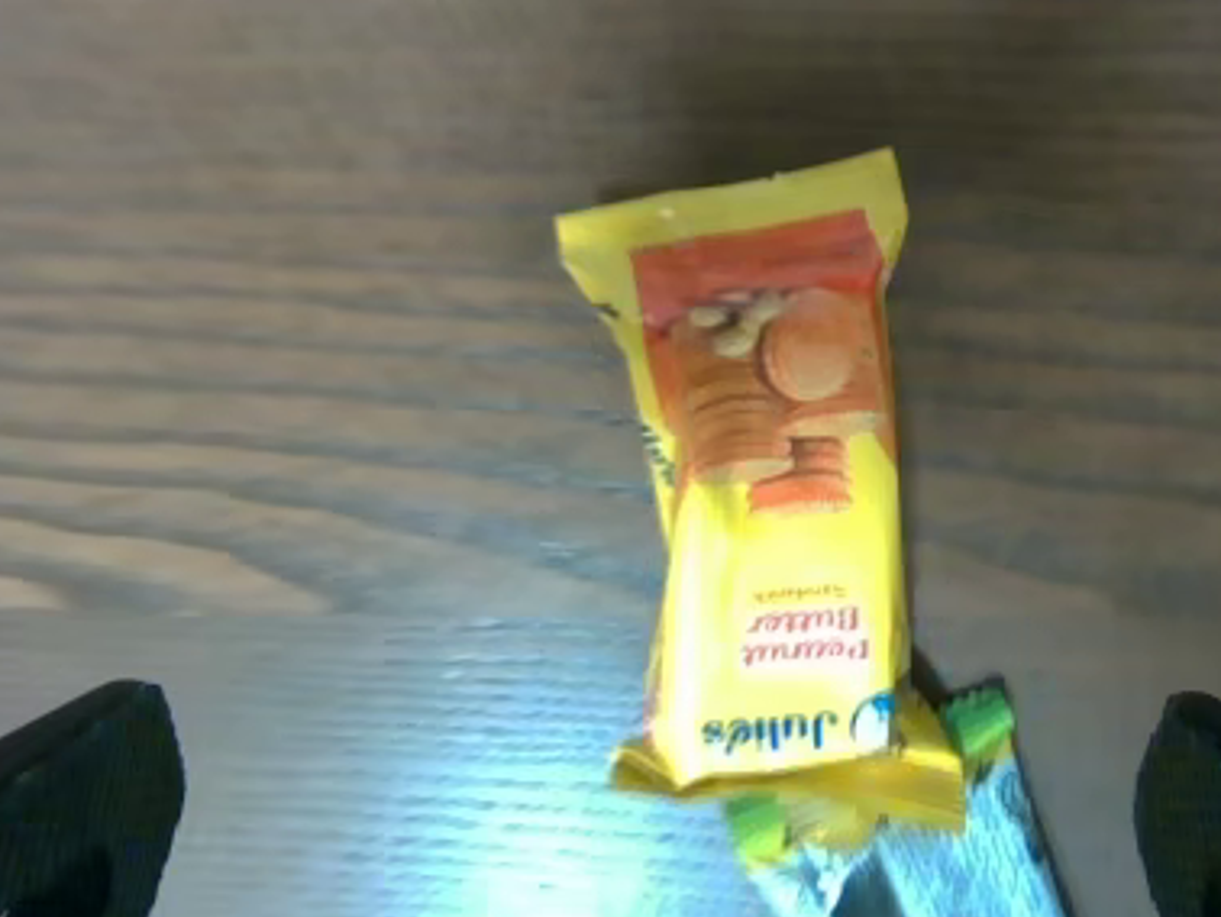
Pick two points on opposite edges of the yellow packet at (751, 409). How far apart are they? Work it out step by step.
Real size ≈ 10.6 cm
Edge pixels: (727, 189), (792, 770)
Size in the image = √((792 - 727)² + (770 - 189)²) = 585 px
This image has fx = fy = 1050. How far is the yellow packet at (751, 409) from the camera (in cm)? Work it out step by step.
Distance from the camera = focal length · real size / size in the image = 1050 · 10.6 / 585 = 19.0 cm
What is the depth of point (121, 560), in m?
0.228
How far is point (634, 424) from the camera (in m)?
0.217
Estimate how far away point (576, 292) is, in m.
0.220
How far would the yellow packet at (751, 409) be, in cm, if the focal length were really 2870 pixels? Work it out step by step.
Distance from the camera = focal length · real size / size in the image = 2870 · 10.6 / 585 = 52.0 cm
